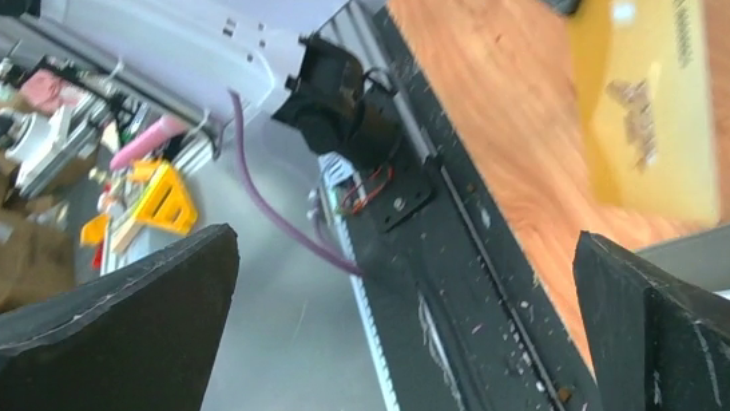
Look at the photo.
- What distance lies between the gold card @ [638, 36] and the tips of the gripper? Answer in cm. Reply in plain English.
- Something like 10.6cm.
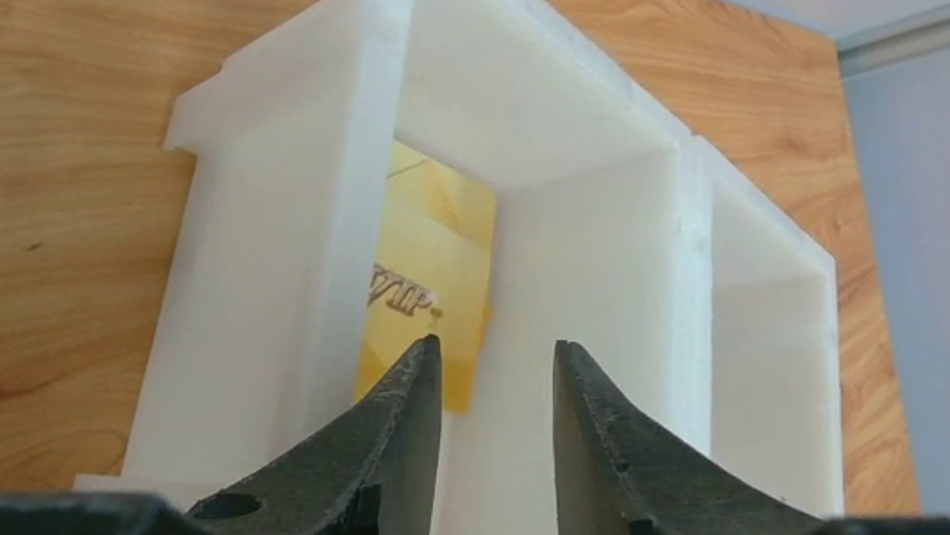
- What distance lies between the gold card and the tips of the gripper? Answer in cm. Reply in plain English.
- Something like 8.0cm.
